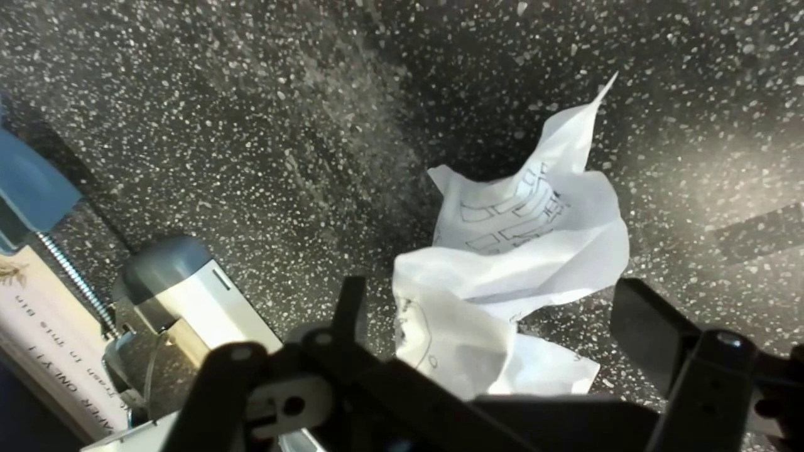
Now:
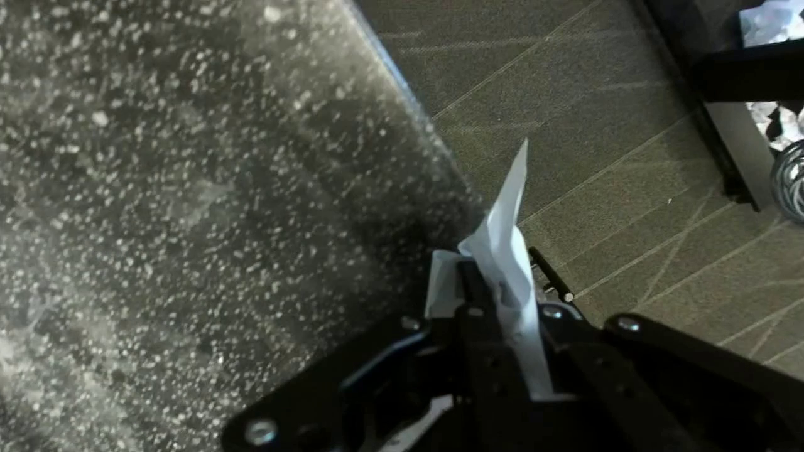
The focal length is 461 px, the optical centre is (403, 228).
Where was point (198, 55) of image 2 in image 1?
out of view
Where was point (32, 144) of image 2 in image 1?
out of view
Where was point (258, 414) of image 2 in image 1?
on the gripper
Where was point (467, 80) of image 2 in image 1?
out of view
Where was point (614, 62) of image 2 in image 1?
out of view
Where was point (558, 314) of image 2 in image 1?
on the gripper
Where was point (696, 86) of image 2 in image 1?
out of view
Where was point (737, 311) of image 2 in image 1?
out of view
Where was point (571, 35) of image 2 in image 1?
out of view
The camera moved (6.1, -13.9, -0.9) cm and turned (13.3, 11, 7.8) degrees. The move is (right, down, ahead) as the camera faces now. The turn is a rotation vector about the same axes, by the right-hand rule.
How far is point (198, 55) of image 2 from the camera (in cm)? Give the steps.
Same point in image 1: out of view, so can't triangulate
Estimated depth ≈ 16.2 cm
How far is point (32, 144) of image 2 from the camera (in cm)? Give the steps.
Same point in image 1: out of view, so can't triangulate
Estimated depth ≈ 17.2 cm
